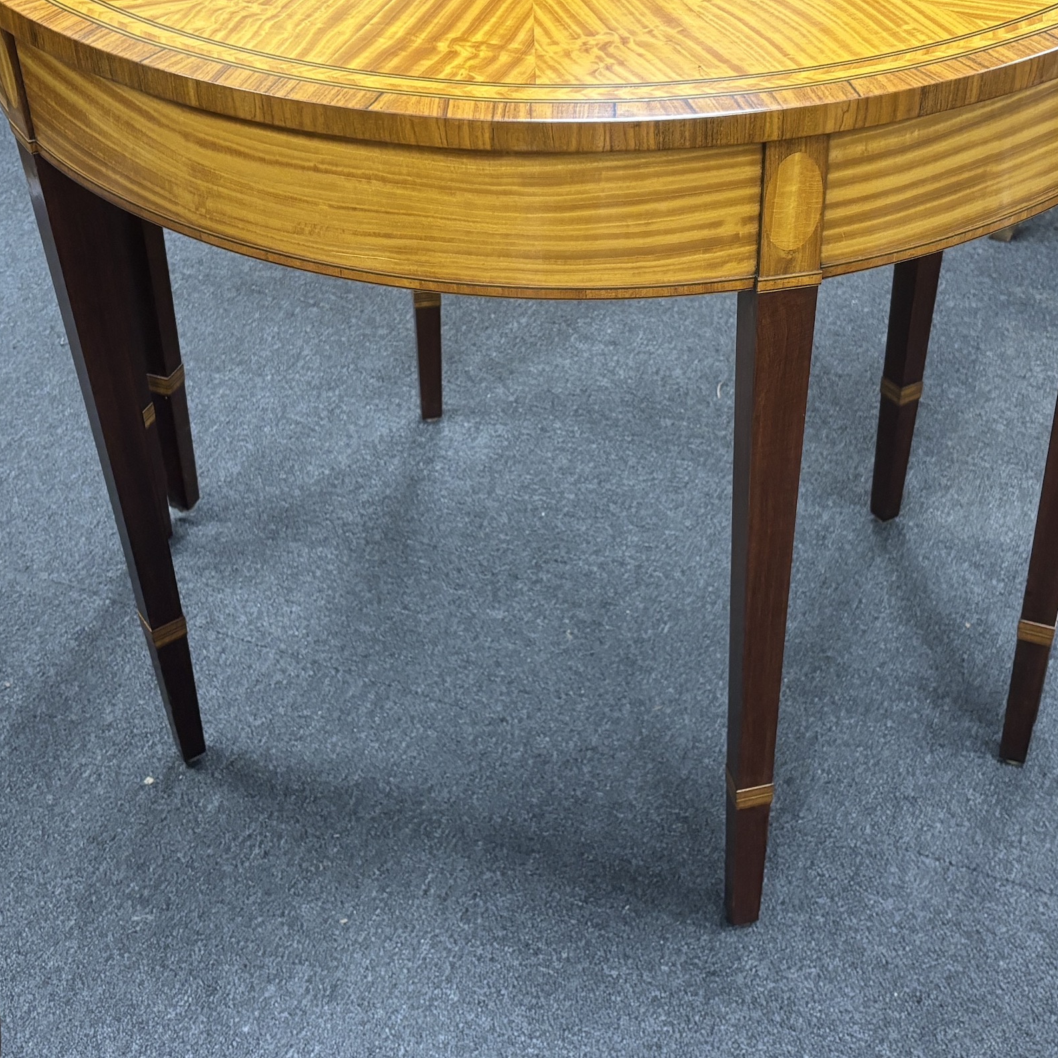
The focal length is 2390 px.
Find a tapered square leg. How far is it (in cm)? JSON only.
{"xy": [761, 569], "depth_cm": 180.1}
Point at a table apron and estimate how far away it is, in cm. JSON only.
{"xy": [589, 192], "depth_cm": 158.4}
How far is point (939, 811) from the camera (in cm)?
213.4
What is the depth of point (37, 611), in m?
2.354
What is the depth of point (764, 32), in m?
1.636
